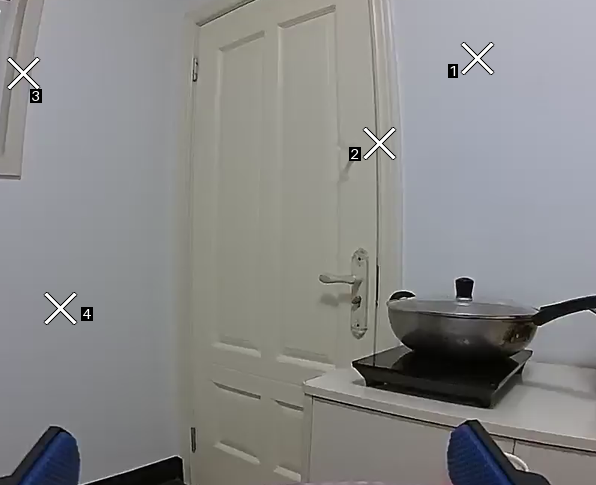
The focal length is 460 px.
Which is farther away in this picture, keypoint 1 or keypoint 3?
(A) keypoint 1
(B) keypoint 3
B
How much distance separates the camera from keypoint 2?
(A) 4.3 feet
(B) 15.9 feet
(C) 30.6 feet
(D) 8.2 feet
A
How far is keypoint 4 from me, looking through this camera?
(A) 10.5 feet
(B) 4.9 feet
B
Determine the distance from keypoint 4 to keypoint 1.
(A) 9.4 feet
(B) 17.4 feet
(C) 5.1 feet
C
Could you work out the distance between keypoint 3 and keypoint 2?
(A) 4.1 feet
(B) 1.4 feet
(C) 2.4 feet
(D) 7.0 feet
A
